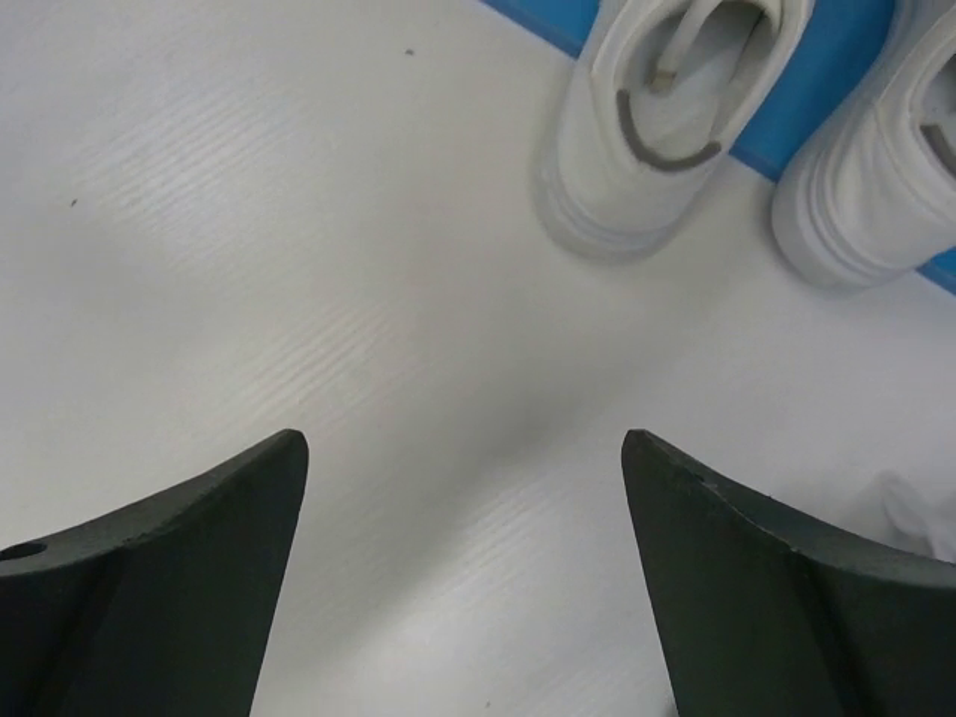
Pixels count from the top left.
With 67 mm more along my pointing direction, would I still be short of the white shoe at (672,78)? Yes.
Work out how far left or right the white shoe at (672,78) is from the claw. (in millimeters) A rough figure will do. Something like 85 mm right.
